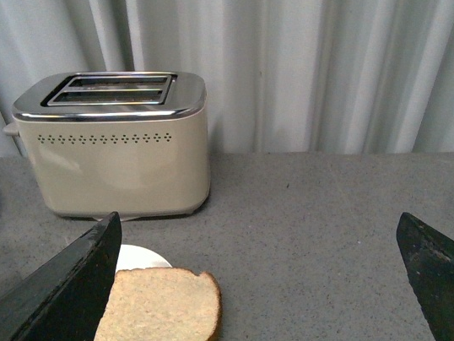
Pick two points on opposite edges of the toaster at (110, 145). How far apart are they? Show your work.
Real size ≈ 23.9 cm
Endpoints: (26, 148), (207, 143)
Size in pixels = √((207 − 26)² + (148 − 143)²) = 181 px
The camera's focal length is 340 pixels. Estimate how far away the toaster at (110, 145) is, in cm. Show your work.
Distance from the camera = focal length × real size ÷ size in pixels = 340 × 23.9 ÷ 181 = 44.9 cm
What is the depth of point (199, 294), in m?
0.36
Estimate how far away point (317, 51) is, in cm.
56.8
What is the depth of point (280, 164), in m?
0.64
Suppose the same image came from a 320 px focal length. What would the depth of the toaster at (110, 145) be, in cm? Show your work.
Distance from the camera = focal length × real size ÷ size in pixels = 320 × 23.9 ÷ 181 = 42.3 cm
